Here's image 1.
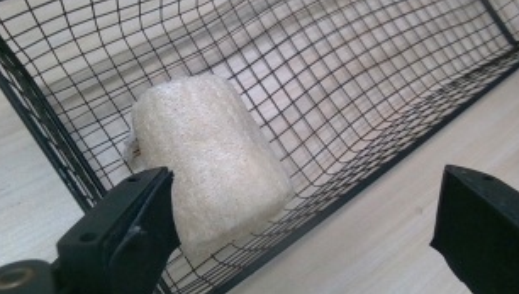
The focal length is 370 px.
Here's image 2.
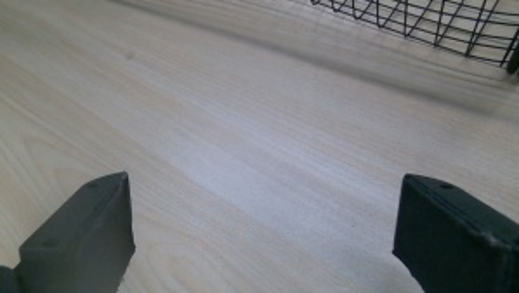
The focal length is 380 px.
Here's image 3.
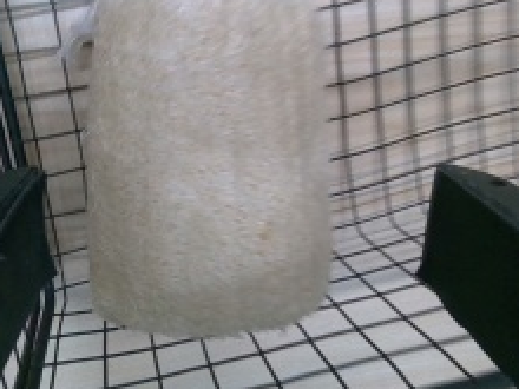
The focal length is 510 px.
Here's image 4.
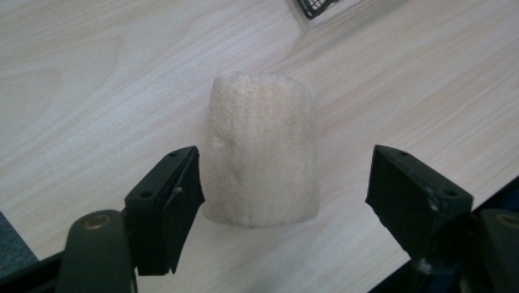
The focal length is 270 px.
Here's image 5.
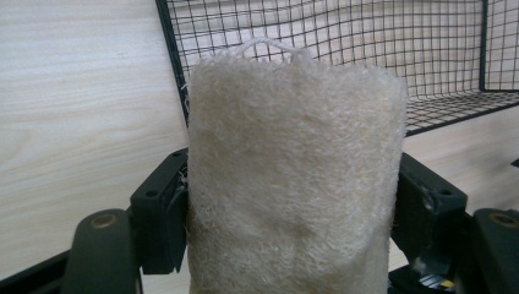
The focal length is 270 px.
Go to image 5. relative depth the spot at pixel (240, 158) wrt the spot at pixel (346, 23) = -19.9 centimeters
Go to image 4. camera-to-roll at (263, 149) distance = 12.8 centimeters
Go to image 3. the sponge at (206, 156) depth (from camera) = 10.5 centimeters
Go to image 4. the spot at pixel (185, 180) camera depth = 8.6 centimeters
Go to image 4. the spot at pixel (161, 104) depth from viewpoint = 17.4 centimeters
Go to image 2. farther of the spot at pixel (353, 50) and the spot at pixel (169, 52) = the spot at pixel (169, 52)
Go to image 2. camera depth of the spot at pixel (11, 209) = 19.9 centimeters
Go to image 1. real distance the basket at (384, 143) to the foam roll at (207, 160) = 14.4 centimeters
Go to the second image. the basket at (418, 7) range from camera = 18.8 centimeters
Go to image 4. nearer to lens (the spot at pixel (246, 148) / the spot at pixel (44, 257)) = the spot at pixel (246, 148)
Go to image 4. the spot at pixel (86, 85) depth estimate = 16.4 centimeters
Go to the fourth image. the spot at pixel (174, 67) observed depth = 17.5 centimeters
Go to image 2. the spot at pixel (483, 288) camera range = 7.1 centimeters
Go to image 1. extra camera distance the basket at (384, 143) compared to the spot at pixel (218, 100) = 8.0 centimeters
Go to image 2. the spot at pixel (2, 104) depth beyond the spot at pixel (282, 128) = 7.0 centimeters
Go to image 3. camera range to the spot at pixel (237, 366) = 20.0 centimeters
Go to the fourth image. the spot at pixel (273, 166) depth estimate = 12.8 centimeters
